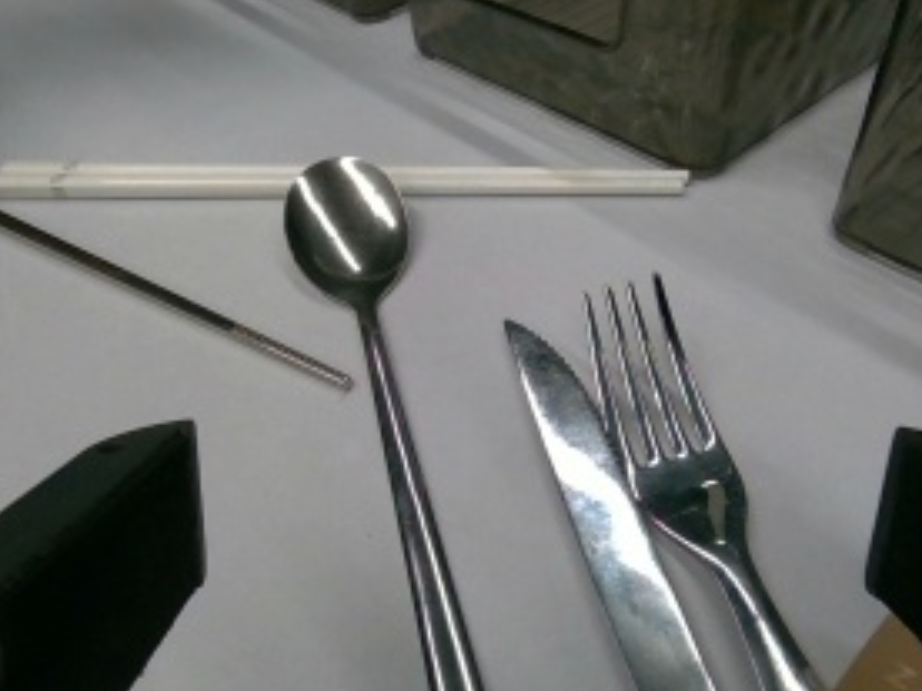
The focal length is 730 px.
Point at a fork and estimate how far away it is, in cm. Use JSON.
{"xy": [683, 479], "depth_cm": 15.4}
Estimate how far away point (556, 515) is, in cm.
15.4
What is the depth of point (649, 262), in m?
0.202
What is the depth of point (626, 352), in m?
0.180
